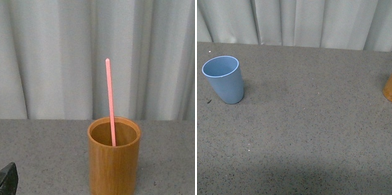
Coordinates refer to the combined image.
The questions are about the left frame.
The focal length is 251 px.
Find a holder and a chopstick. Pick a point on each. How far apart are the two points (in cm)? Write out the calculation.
Holder: at (113, 162), depth ≈ 36.3 cm
Chopstick: at (110, 99), depth ≈ 41.0 cm
Difference in the image plane ≈ 9.3 cm
Depth difference = 41.0 − 36.3 = 4.7 cm
Total distance = √(difference in the image plane² + depth difference²) = √(9.3² + 4.7²) = 10.4 cm
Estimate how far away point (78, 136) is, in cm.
59.0
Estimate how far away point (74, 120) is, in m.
0.65
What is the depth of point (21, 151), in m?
0.54
